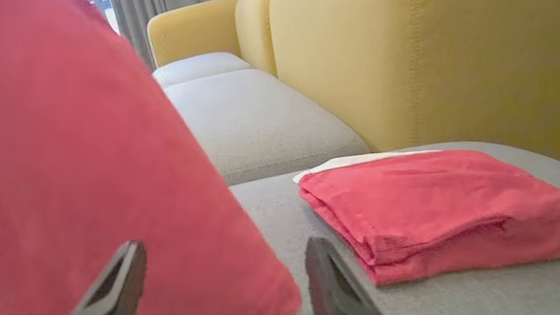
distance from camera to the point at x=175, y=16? 2703 mm
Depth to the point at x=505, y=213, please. 260 mm
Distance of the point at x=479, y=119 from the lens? 633 mm
